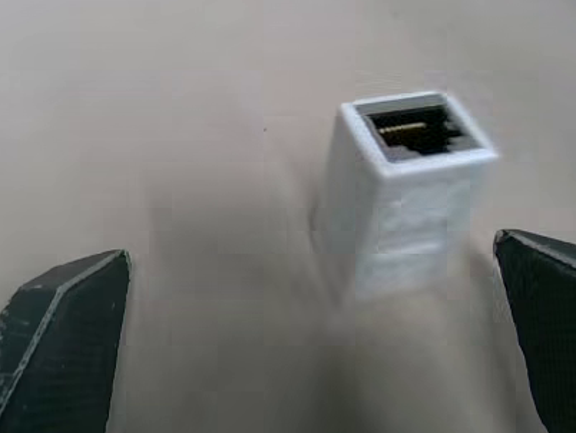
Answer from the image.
Give me a length estimate for the white coupler at (407,192).
Answer:
39 mm
Depth of the white coupler at (407,192) from the viewer?
Answer:
91 mm
I'm about to grab the white coupler at (407,192). How wide is it?
Answer:
26 mm
